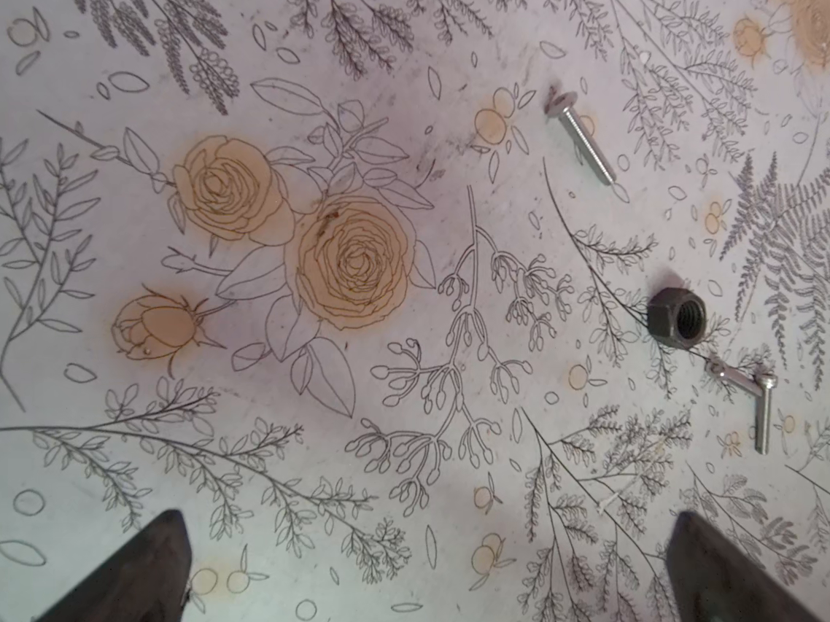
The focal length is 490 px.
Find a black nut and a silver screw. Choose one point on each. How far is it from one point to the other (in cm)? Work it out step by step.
Black nut: pixel (677, 316), depth ≈ 20.3 cm
Silver screw: pixel (561, 100), depth ≈ 18.1 cm
Gap in the image plane ≈ 9.4 cm
Depth gap = 20.3 − 18.1 = 2.2 cm
Total distance = √(gap in the image plane² + depth gap²) = √(9.4² + 2.2²) = 9.7 cm
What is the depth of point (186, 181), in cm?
13.4
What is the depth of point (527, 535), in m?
0.178
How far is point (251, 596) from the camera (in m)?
0.140
